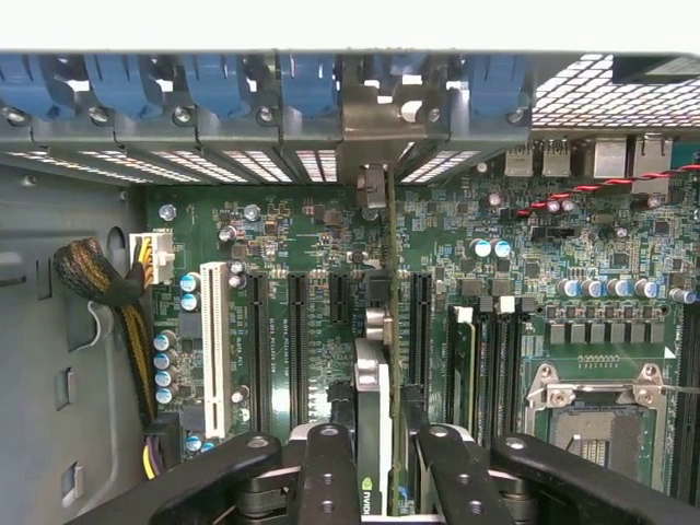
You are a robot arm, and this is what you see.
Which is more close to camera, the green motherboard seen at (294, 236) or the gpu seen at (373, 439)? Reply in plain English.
I'd say the gpu.
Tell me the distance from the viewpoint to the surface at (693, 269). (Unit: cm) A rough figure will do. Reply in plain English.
Close to 22cm.
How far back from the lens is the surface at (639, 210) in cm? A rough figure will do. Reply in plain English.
About 22cm.
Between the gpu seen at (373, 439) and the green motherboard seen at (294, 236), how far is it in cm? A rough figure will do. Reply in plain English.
That's roughly 11cm.
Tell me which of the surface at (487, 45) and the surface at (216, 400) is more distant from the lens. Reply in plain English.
It would be the surface at (216, 400).
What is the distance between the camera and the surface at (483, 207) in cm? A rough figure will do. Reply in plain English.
The depth is 22cm.
